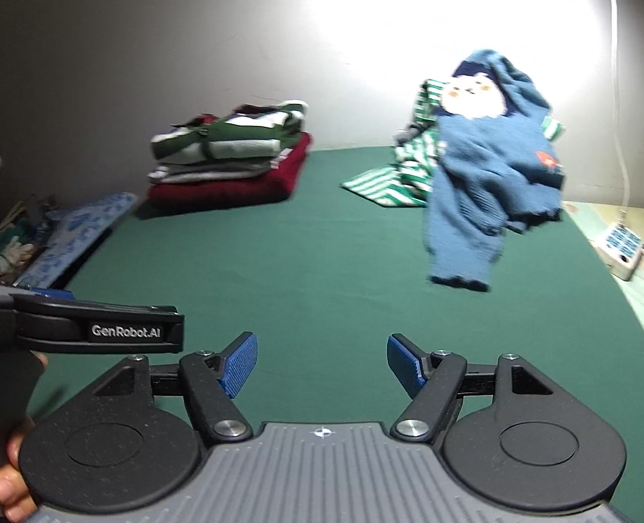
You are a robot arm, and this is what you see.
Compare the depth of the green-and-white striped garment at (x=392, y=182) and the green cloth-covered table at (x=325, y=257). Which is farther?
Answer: The green-and-white striped garment.
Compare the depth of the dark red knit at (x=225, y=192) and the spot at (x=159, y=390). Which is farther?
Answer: The dark red knit at (x=225, y=192).
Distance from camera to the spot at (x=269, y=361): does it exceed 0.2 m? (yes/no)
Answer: Yes.
